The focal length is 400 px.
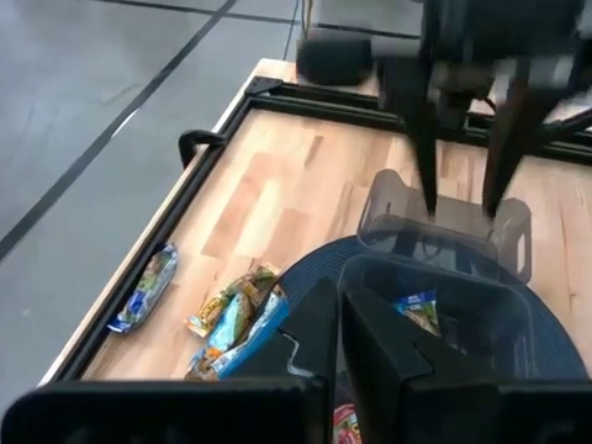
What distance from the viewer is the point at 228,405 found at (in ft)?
0.115

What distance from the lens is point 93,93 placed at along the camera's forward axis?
7.490ft

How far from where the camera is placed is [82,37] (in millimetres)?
2688

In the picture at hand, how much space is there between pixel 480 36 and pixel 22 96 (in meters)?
2.713

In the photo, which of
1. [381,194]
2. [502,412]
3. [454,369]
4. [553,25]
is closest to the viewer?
[502,412]

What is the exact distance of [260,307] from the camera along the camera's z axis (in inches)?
18.78

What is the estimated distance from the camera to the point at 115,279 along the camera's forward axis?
1.678ft

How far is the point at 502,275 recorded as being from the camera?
1.667 feet

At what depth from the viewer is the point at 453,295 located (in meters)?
0.448

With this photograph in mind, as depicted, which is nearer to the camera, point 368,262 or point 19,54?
point 368,262

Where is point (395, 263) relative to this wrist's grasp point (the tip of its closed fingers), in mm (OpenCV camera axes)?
(98, 26, 332)

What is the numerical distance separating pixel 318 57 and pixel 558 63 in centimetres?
11.8

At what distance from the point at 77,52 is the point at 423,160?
2966 millimetres

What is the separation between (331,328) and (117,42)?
306.2cm

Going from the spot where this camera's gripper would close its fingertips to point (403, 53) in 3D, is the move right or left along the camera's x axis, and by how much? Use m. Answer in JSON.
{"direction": "right", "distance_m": 0.045}

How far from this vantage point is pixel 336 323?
0.260ft

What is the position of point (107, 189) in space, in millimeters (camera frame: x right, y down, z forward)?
(-845, -146, 1802)

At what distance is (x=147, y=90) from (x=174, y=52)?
42.6 centimetres

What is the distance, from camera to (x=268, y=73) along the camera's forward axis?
0.828m

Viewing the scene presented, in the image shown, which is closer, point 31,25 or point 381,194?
point 381,194

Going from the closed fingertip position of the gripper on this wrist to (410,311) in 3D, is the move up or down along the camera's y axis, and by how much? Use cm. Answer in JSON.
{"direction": "down", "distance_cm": 8.0}

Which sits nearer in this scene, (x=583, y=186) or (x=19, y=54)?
(x=583, y=186)

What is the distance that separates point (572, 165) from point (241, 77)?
2.008 m

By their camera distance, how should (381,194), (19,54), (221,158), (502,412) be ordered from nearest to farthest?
(502,412) → (381,194) → (221,158) → (19,54)

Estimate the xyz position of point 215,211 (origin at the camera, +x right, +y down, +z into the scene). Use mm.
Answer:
(-120, -15, 599)

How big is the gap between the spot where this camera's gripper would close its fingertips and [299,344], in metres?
0.042

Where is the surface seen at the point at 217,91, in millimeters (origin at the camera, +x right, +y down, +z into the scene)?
(-440, -731, 2256)
